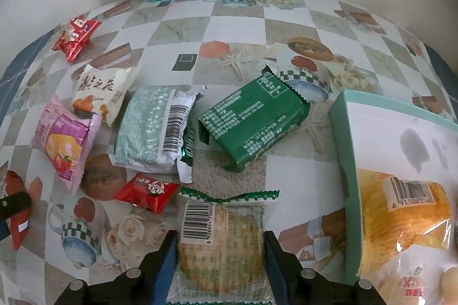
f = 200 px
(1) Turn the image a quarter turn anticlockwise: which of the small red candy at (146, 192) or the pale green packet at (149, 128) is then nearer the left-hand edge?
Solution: The pale green packet
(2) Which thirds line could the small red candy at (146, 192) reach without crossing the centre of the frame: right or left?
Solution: Left
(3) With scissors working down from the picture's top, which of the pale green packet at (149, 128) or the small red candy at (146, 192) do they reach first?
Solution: The pale green packet
